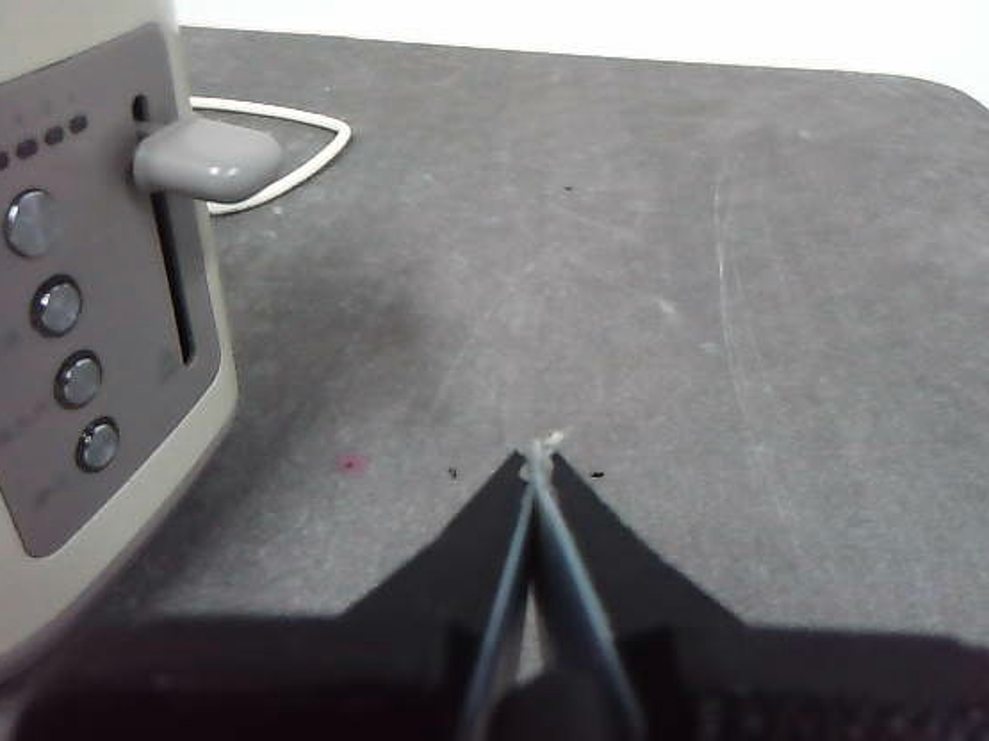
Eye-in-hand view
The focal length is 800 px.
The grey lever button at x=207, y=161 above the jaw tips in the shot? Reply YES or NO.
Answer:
YES
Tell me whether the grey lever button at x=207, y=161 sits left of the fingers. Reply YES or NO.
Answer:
YES
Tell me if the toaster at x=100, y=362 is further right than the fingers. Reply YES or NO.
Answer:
NO
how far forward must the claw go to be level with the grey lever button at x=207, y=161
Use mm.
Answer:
approximately 74 millimetres
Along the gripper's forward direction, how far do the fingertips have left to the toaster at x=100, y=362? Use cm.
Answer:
approximately 6.1 centimetres
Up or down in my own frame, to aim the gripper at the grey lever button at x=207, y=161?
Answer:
up
